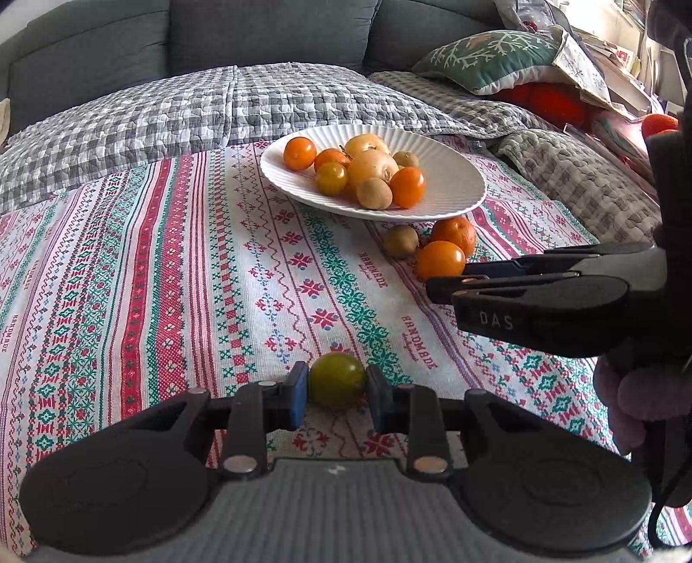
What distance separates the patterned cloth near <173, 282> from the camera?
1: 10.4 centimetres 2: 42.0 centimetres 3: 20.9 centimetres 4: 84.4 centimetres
3: 20.9 centimetres
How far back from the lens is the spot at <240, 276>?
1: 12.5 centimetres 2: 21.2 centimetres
2: 21.2 centimetres
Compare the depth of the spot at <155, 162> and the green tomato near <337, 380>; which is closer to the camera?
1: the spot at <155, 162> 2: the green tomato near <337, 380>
2: the green tomato near <337, 380>
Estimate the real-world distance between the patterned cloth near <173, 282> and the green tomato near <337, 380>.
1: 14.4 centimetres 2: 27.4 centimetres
1: 14.4 centimetres
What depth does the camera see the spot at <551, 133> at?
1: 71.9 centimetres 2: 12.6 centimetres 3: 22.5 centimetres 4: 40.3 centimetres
4: 40.3 centimetres
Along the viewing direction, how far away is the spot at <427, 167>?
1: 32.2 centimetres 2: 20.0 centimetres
1: 32.2 centimetres
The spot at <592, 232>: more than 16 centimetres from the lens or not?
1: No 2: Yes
2: Yes
